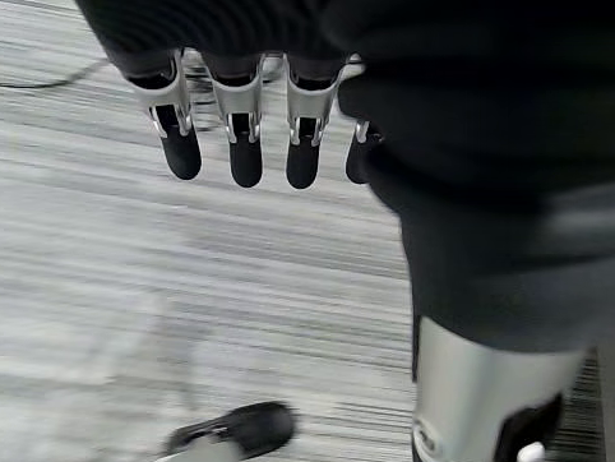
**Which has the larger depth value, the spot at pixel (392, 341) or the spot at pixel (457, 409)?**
the spot at pixel (392, 341)

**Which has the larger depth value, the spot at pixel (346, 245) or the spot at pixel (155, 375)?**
the spot at pixel (346, 245)

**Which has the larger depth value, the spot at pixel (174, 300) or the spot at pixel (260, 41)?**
the spot at pixel (174, 300)

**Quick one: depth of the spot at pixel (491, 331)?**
0.076 m

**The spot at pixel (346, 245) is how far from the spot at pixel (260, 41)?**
0.619 m

